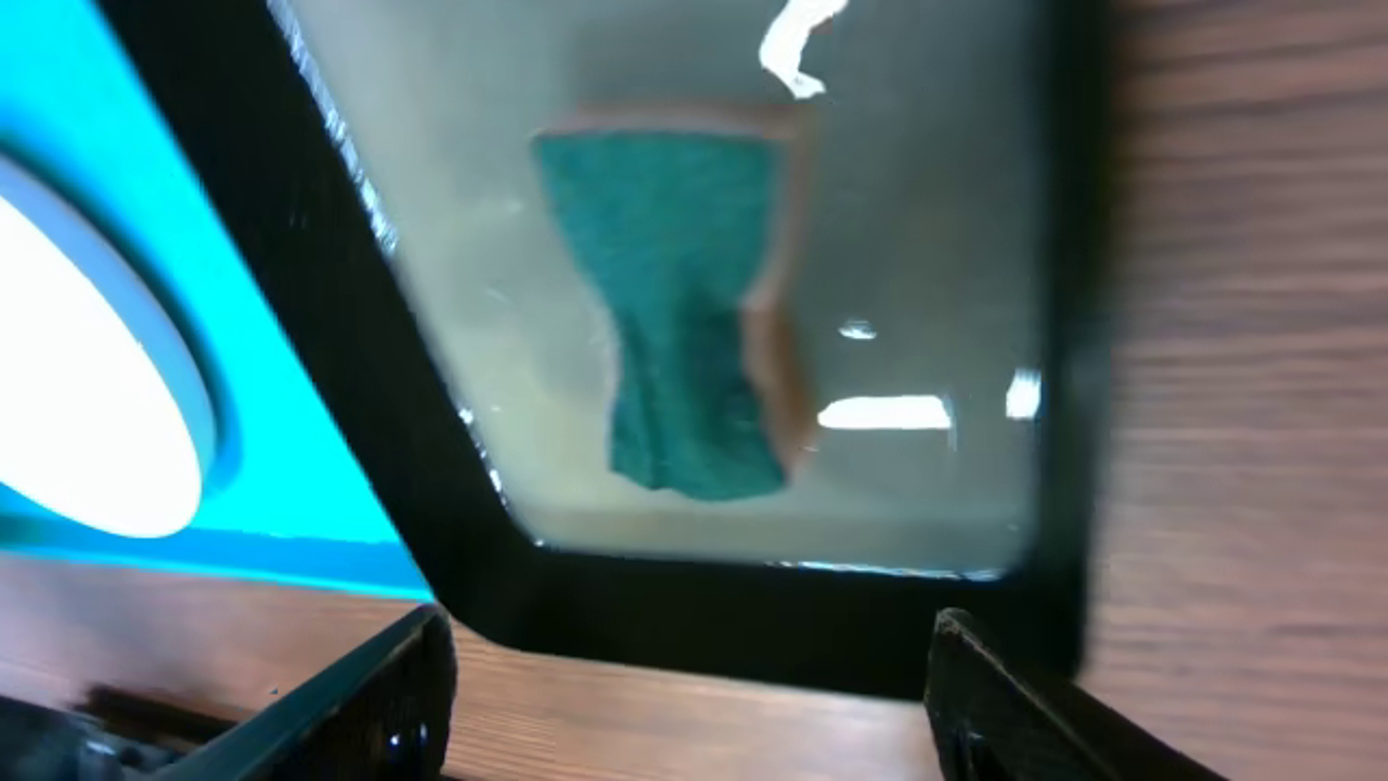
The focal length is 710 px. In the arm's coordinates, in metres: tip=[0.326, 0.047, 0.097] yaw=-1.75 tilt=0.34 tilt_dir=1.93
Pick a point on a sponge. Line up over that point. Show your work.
Sponge: at (684, 304)
Going straight down, the gripper lands at: (809, 306)
Offset right in the picture ≈ -0.032 m
Offset up in the picture ≈ -0.003 m
Picture right, in the arm's axes = (cos(yaw), sin(yaw)) = (cos(-1.75), sin(-1.75)) = (-0.178, -0.984)
Picture up, in the arm's axes = (-sin(yaw), cos(yaw)) = (0.984, -0.178)
Move = offset right × picture right + offset up × picture up = -0.032 × (-0.178, -0.984) + (-0.003) × (0.984, -0.178) = (0.003, 0.032) m
Goal = tip + move = (0.326, 0.047) + (0.003, 0.032) = (0.329, 0.079) m
Distance to move = √(0.003² + 0.032²) = 0.032 m
Lined up before moving (within 0.02 m)? 0.032 ≥ 0.02, so no
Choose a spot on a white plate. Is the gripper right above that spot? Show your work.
White plate: at (90, 372)
Going straight down, the gripper lands at: (809, 306)
Offset right in the picture ≈ -0.284 m
Offset up in the picture ≈ -0.072 m
Picture right, in the arm's axes = (cos(yaw), sin(yaw)) = (cos(-1.75), sin(-1.75)) = (-0.178, -0.984)
Picture up, in the arm's axes = (-sin(yaw), cos(yaw)) = (0.984, -0.178)
Move = offset right × picture right + offset up × picture up = -0.284 × (-0.178, -0.984) + (-0.072) × (0.984, -0.178) = (-0.020, 0.292) m
Goal = tip + move = (0.326, 0.047) + (-0.020, 0.292) = (0.306, 0.339) m
Distance to move = √((-0.020)² + 0.292²) = 0.293 m
Lined up (within 0.02 m)? 0.293 ≥ 0.02, so no
